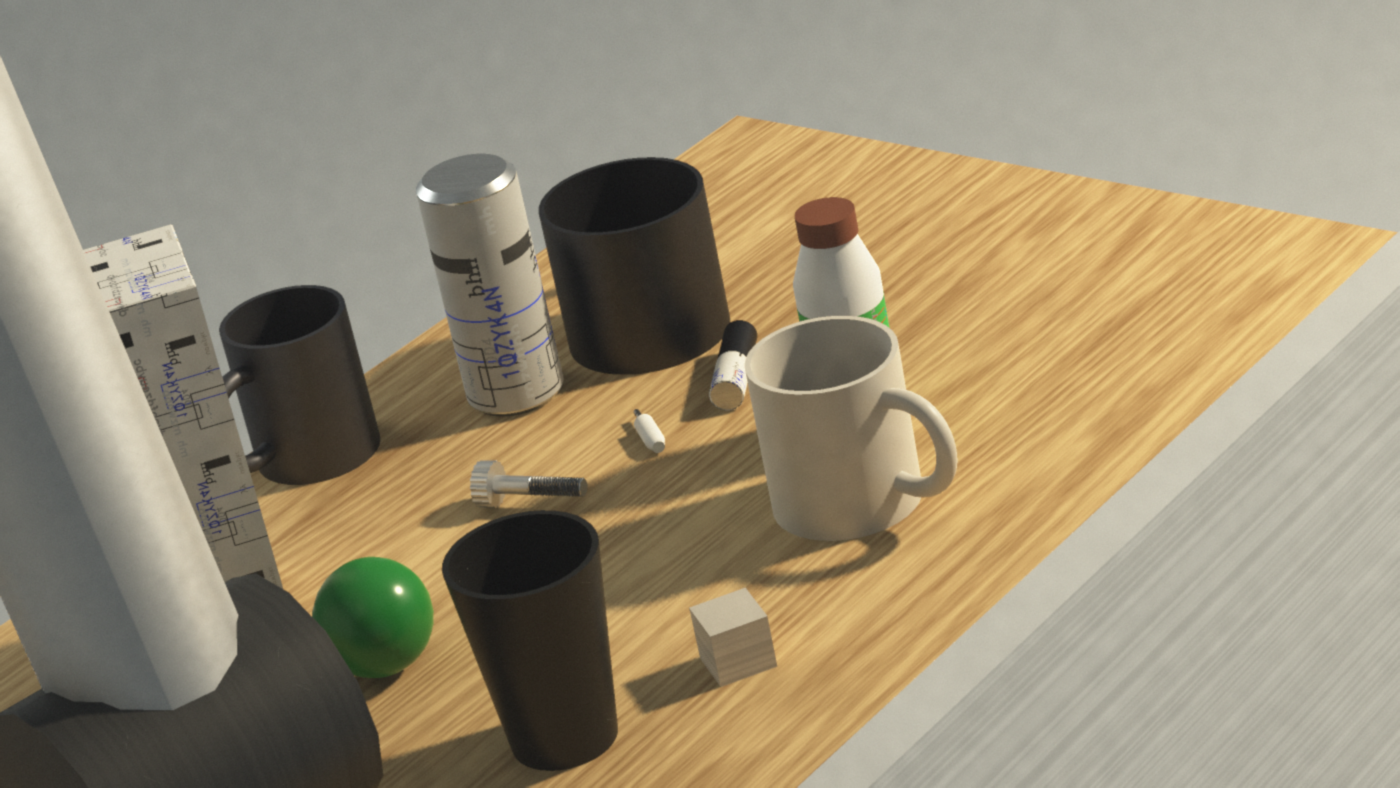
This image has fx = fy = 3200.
Distance of the battery at (x=732, y=365) from the lens?
A) 12 ft
B) 5 ft
B) 5 ft
Estimate the camera's range to the mug at (x=842, y=432).
A) 5 ft
B) 8 ft
A) 5 ft
How far from the camera would you say the can at (x=490, y=284) is?
A) 3 ft
B) 5 ft
B) 5 ft
